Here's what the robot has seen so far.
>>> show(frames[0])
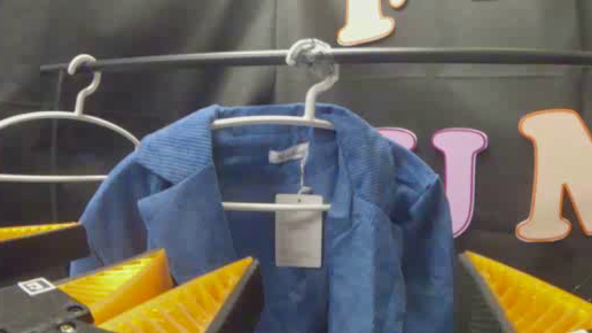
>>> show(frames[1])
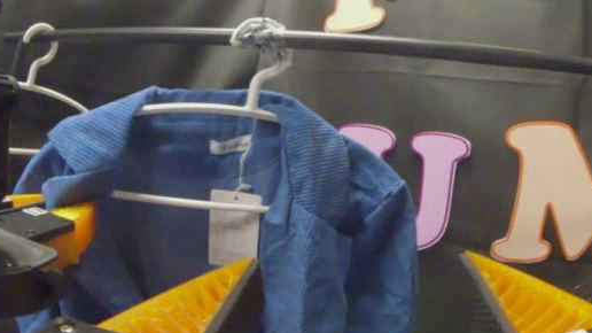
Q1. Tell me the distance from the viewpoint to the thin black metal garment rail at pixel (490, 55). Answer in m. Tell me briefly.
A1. 0.267 m.

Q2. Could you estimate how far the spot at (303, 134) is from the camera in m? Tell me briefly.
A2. Approximately 0.325 m.

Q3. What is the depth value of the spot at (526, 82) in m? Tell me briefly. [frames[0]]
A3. The spot at (526, 82) sits about 0.626 m away.

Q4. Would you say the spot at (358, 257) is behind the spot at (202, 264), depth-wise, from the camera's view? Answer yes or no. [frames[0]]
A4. Yes.

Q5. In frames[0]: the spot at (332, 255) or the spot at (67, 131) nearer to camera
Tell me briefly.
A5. The spot at (332, 255), by the look of it.

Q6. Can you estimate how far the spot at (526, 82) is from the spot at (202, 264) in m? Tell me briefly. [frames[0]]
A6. Somewhere around 0.705 m.

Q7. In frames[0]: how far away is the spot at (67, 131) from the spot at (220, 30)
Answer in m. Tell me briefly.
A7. 0.530 m or so.

